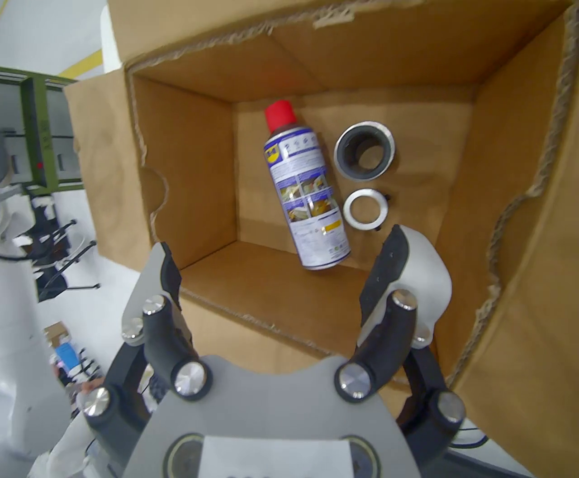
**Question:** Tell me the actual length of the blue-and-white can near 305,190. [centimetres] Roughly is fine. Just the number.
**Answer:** 20

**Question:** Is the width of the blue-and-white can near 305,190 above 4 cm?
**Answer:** yep

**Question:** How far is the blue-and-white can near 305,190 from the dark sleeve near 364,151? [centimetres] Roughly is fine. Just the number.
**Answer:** 9

